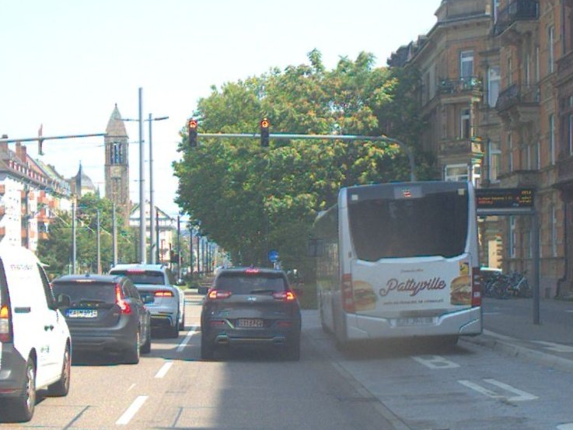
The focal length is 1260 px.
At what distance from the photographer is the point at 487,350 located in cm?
2299

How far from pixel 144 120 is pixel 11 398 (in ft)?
162

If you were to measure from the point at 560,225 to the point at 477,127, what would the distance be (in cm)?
2643

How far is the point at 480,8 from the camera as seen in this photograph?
78.4m

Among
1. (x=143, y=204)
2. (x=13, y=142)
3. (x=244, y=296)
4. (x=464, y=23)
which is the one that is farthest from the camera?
(x=464, y=23)

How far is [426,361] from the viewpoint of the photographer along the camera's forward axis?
21.3m

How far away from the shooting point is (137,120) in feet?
201

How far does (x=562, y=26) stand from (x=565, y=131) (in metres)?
6.60

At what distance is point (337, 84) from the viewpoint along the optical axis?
7978 centimetres

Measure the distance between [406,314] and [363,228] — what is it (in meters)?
1.67

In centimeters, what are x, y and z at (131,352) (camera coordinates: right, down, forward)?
(-264, 223, 2123)

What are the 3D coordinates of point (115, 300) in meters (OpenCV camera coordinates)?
(-2.86, 1.36, 20.88)

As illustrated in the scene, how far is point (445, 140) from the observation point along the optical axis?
256 ft

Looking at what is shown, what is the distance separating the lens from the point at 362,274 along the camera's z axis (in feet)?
74.1

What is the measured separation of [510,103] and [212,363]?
37.4m

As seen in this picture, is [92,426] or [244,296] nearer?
[92,426]

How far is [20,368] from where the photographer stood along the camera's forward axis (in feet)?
41.0

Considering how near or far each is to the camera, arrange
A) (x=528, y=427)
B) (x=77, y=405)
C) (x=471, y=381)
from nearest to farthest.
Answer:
(x=528, y=427)
(x=77, y=405)
(x=471, y=381)

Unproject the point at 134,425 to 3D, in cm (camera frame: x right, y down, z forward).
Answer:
(-156, 206, 1278)

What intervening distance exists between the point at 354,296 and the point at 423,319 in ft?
4.22

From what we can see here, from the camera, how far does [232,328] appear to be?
2220cm

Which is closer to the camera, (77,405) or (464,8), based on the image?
(77,405)

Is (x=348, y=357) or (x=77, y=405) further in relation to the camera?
(x=348, y=357)
